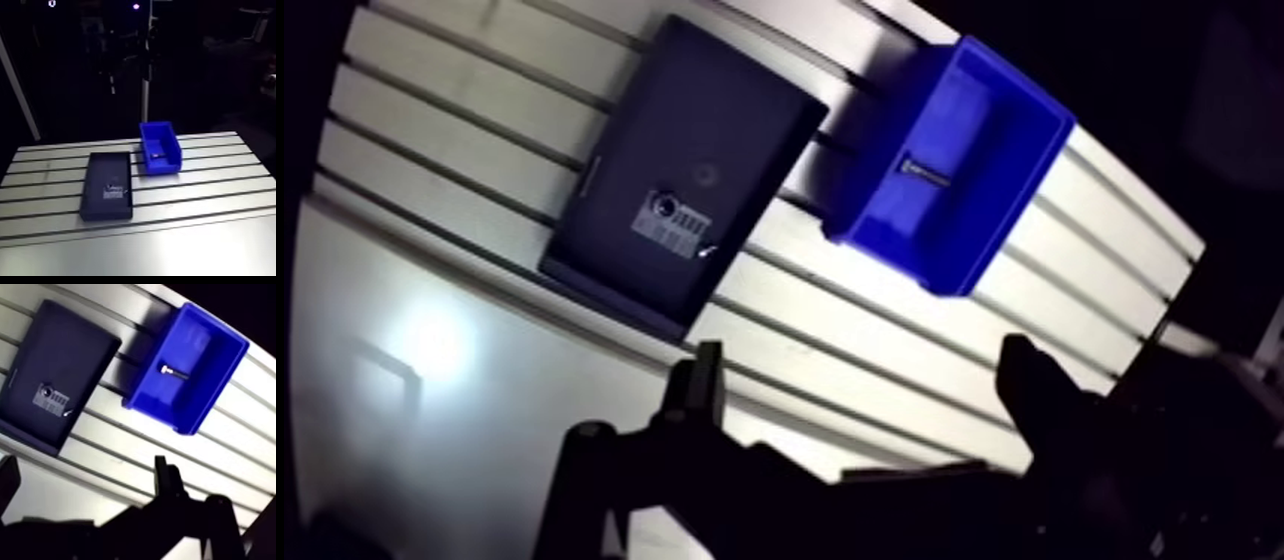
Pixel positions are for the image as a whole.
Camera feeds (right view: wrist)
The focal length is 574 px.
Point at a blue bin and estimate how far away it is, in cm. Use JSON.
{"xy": [1018, 201], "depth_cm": 36.1}
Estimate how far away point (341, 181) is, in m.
0.394
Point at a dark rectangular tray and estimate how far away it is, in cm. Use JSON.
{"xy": [714, 118], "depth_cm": 39.2}
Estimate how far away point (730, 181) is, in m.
0.410
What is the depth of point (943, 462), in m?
0.541
